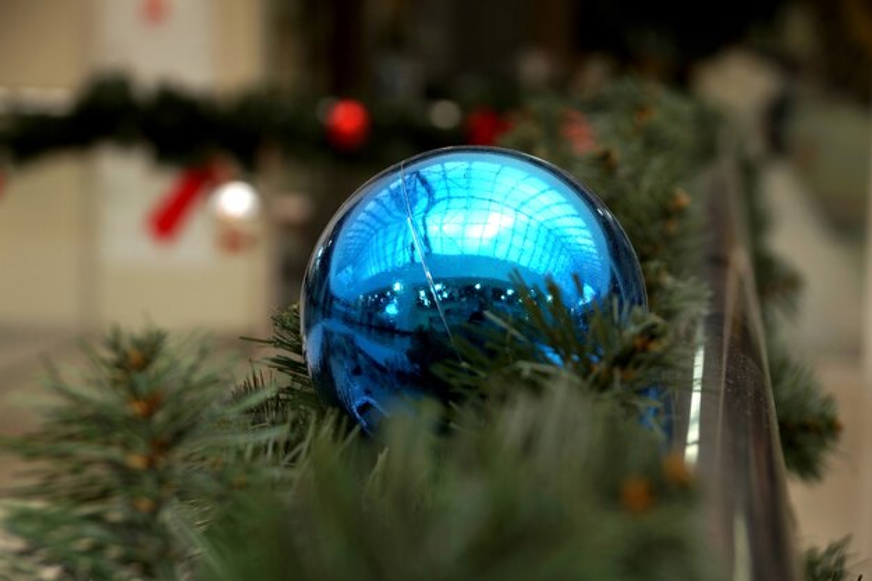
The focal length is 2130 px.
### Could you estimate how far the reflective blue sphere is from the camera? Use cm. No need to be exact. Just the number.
54

